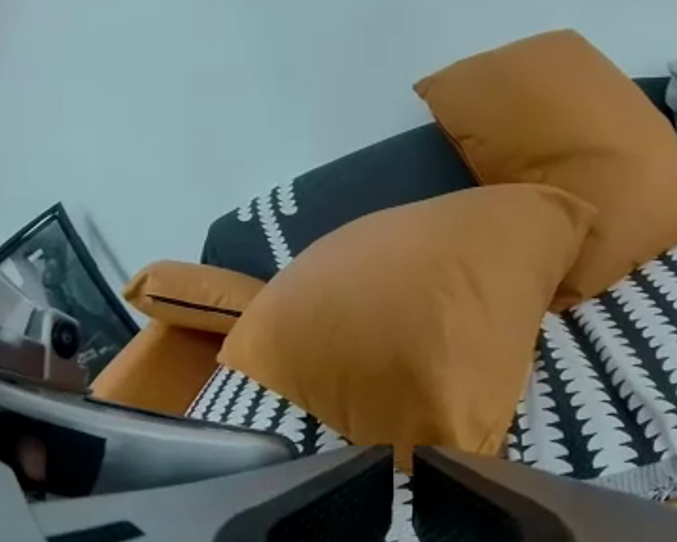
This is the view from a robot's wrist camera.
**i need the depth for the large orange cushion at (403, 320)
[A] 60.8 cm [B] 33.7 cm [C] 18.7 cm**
C

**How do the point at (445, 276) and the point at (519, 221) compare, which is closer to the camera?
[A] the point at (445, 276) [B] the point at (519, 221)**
A

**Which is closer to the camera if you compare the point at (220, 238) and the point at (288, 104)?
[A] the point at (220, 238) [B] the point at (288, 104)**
B

